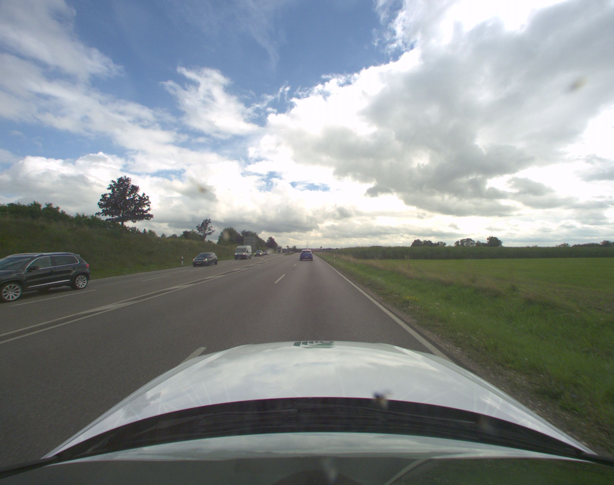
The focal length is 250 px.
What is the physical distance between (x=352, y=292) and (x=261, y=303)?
3442mm

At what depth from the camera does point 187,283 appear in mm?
12287

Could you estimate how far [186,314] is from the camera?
20.1 ft

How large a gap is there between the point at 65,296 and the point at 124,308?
4874mm

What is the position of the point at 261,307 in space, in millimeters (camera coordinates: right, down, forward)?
(-1226, 1734, 6666)

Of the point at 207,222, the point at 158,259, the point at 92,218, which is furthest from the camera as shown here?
the point at 207,222

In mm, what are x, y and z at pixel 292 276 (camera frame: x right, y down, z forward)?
(-829, 1972, 14207)

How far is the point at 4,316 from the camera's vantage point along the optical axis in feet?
21.5

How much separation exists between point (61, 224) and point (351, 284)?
28559mm

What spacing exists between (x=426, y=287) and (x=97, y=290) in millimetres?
14225

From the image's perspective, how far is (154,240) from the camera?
35113 mm

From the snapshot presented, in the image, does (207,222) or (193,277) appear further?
(207,222)

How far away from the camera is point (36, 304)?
315 inches

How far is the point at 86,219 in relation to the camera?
99.5 ft

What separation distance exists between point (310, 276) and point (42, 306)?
10.7 metres

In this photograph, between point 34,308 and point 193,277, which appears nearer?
point 34,308

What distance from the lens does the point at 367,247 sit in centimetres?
4609

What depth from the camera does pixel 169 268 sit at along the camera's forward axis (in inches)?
1015

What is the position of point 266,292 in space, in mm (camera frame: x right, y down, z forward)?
(-1425, 1794, 8852)

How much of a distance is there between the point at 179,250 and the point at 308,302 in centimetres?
3566

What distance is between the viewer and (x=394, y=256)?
142ft

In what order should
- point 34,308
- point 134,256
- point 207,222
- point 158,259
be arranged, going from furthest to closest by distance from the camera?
1. point 207,222
2. point 158,259
3. point 134,256
4. point 34,308

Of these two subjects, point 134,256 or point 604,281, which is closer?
point 604,281
